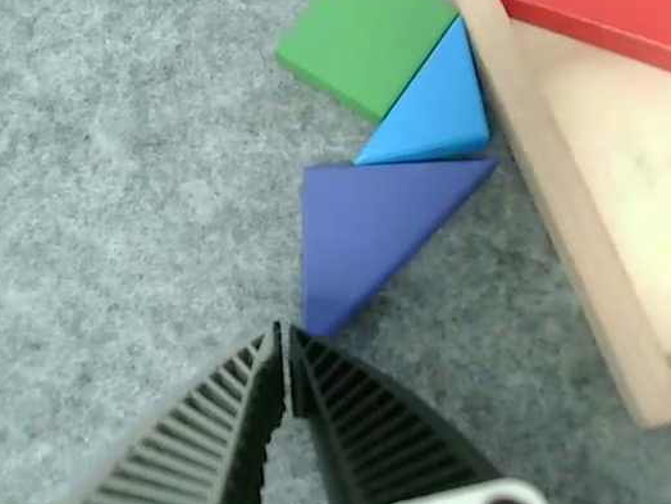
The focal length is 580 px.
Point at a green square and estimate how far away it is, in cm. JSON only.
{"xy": [370, 26], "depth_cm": 15.1}
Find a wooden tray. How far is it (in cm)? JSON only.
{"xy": [638, 157], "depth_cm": 14.1}
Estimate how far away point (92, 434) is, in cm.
14.5
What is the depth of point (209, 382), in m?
0.104
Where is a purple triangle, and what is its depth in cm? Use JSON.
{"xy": [368, 216], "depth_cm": 13.5}
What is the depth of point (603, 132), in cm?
14.3
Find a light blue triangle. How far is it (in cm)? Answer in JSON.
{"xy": [436, 122], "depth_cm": 14.3}
